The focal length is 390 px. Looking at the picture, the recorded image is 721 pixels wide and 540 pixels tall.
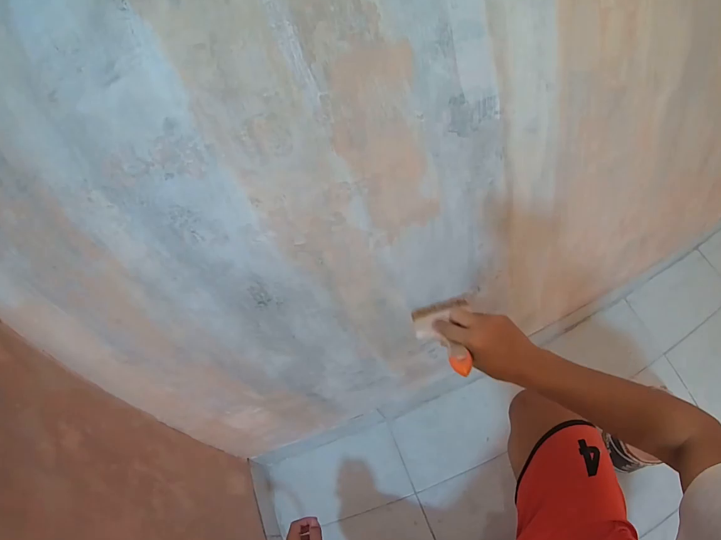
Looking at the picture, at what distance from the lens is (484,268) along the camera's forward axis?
0.649 m

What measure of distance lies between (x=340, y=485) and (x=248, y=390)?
1.416ft

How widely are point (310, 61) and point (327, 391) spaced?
64.7 centimetres

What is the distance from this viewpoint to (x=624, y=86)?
432 mm

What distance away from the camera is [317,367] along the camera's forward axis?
716mm

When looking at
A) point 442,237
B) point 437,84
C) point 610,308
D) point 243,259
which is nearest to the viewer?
point 437,84

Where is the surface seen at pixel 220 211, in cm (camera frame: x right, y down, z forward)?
(-16.0, -6.8, 42.1)

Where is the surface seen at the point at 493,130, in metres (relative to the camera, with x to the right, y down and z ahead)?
(0.166, -0.177, 0.446)

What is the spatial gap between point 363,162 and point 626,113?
441 mm

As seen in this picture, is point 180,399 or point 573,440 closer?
point 573,440

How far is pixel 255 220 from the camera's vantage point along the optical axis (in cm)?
44.7

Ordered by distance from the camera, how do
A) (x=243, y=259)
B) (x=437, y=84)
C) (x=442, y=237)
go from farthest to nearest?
1. (x=442, y=237)
2. (x=243, y=259)
3. (x=437, y=84)

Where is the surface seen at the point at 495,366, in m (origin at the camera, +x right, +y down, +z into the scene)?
(0.176, 0.125, 0.472)

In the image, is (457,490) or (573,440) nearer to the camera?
(573,440)

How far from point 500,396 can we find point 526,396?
0.290 meters

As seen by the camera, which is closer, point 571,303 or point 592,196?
point 592,196

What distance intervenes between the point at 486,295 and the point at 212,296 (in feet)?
1.594

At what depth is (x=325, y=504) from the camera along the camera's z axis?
88.8cm

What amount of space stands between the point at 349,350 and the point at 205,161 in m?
0.450

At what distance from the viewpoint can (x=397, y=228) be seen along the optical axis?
20.62 inches

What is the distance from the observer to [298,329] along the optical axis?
0.616 metres

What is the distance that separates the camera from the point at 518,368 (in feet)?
1.506

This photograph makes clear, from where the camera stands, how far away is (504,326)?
48.8cm
